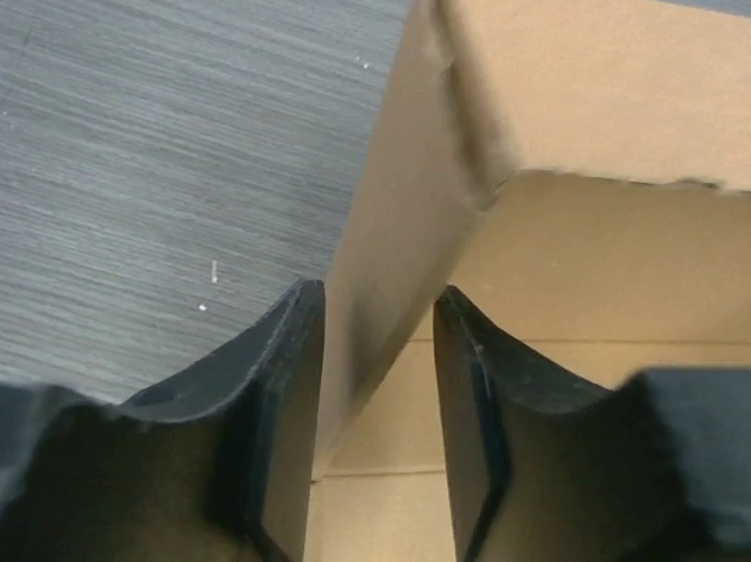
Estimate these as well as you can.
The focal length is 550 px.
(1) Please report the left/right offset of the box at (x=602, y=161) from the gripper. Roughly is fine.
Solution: right 4 centimeters
